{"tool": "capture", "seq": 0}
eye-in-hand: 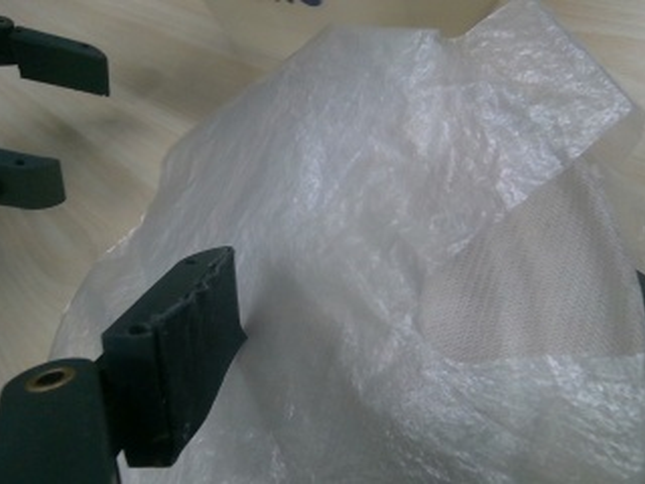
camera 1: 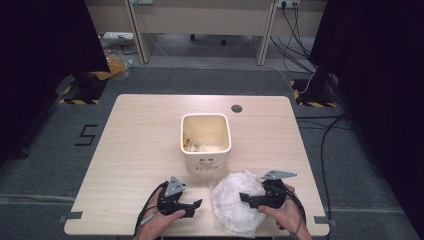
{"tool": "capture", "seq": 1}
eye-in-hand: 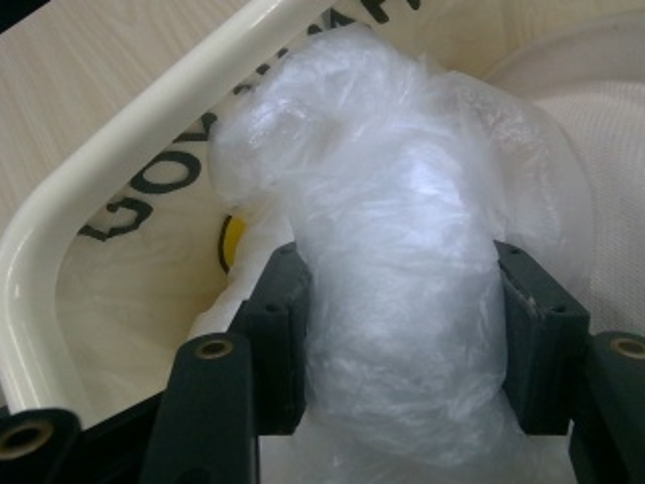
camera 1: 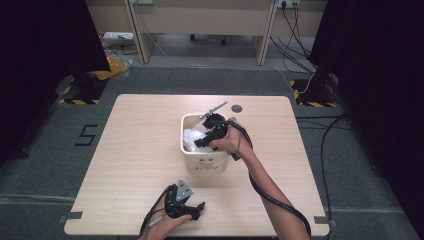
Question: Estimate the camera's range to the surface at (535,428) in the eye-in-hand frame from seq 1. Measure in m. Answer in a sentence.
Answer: The surface at (535,428) in the eye-in-hand frame from seq 1 appears at a camera distance of 0.073 m.

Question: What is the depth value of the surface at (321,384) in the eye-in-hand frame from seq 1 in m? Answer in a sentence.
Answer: From the lens, the surface at (321,384) in the eye-in-hand frame from seq 1 is about 0.079 m away.

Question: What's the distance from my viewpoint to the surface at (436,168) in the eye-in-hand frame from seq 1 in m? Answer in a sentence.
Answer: The surface at (436,168) in the eye-in-hand frame from seq 1 appears at a camera distance of 0.091 m.

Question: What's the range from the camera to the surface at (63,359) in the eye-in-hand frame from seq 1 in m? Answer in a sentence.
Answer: Relative to the camera, the surface at (63,359) in the eye-in-hand frame from seq 1 sits at a depth of 0.093 m.

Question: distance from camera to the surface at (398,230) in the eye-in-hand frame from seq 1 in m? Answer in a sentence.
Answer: The estimated depth of the surface at (398,230) in the eye-in-hand frame from seq 1 from the camera is 0.085 m.

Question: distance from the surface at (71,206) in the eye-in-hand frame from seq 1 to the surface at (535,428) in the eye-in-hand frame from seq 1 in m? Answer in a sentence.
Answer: The 3D distance between the surface at (71,206) in the eye-in-hand frame from seq 1 and the surface at (535,428) in the eye-in-hand frame from seq 1 comes to 0.103 m.

